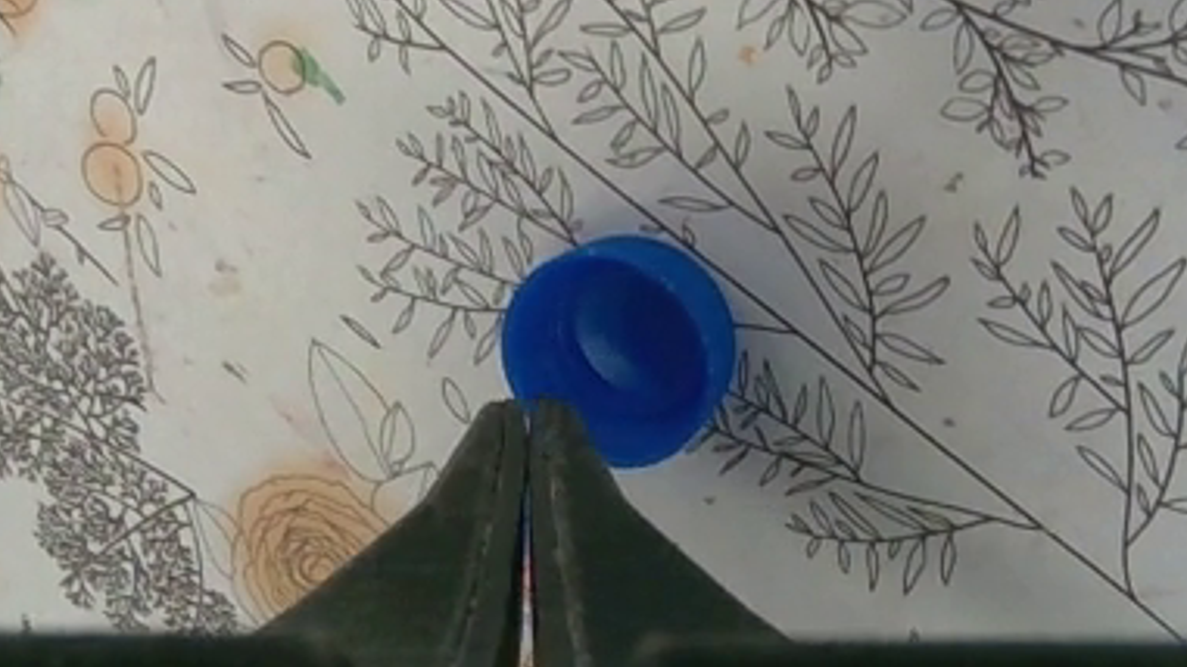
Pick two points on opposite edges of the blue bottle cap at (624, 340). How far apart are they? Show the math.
Physical size ≈ 3.1 cm
Edge pixels: (530, 274), (714, 403)
Size in the image = √((714 - 530)² + (403 - 274)²) = 225 px
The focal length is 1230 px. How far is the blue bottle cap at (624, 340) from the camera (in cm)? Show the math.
Distance = focal length · physical size / size in the image = 1230 · 3.1 / 225 = 16.9 cm
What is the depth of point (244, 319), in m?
0.203
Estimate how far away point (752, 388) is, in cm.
16.8
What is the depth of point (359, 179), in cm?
18.5
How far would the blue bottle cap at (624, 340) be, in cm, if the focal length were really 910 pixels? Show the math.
Distance = focal length · physical size / size in the image = 910 · 3.1 / 225 = 12.5 cm
